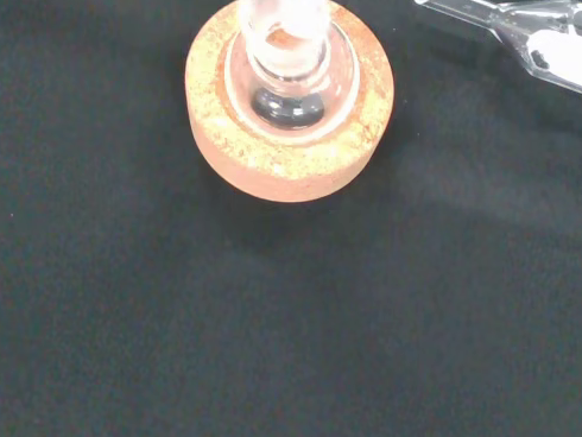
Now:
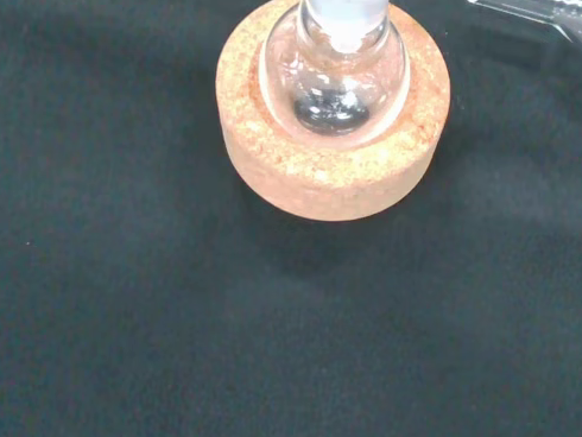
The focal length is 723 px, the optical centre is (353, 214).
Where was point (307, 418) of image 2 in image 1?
[258, 373]
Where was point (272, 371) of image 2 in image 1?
[230, 332]
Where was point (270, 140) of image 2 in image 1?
[234, 135]
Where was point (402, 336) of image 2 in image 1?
[341, 305]
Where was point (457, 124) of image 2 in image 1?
[400, 116]
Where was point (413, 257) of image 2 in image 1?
[355, 236]
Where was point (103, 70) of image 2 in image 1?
[78, 52]
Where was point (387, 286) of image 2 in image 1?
[331, 261]
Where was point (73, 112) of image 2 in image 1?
[50, 91]
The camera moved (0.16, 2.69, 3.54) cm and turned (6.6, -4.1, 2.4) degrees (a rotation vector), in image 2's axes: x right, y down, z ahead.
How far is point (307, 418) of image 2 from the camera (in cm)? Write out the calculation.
In image 1: (258, 373)
Lens distortion: small
Without the rotation = (258, 373) rotated by (-6.6, 4.1, -2.4) degrees = (317, 465)
Shift in y = 465 − 418 = 47 px
Pixels from centre = 465 − 214 = 251 px
Depth = (focal length × move down − pixels from centre × move ahead) / shift = (723 × 2.69 − 251 × 3.54) / 47 = (1944.87 − 888.54) / 47 = 1056.33 / 47 = 22.5 cm
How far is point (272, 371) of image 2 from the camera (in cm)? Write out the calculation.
In image 1: (230, 332)
Lens distortion: small
Without the rotation = (230, 332) rotated by (-6.6, 4.1, -2.4) degrees = (287, 422)
Shift in y = 422 − 371 = 51 px
Pixels from centre = 422 − 214 = 208 px
Depth = (focal length × move down − pixels from centre × move ahead) / shift = (723 × 2.69 − 208 × 3.54) / 51 = (1944.87 − 736.32) / 51 = 1208.55 / 51 = 23.7 cm
